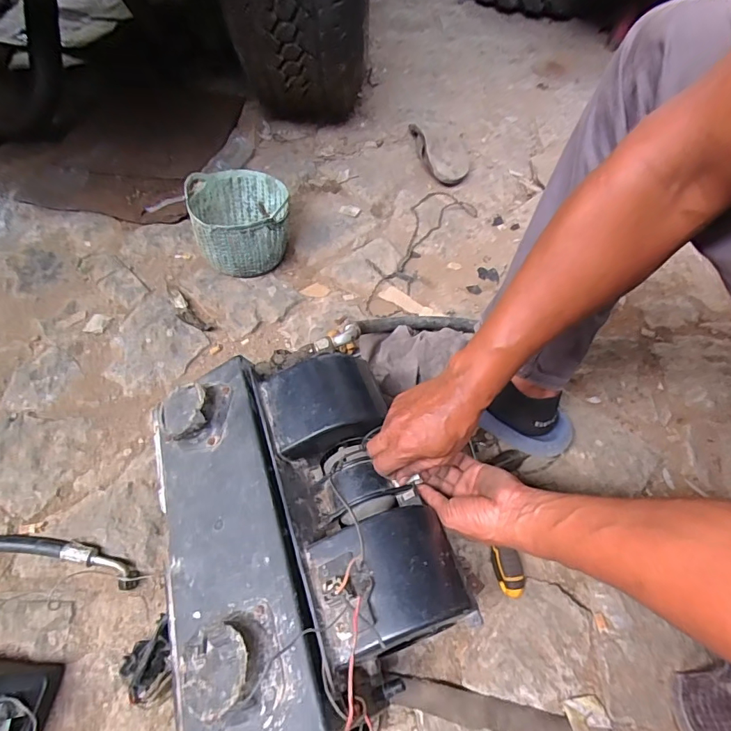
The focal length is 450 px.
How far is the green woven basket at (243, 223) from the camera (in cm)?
84.0
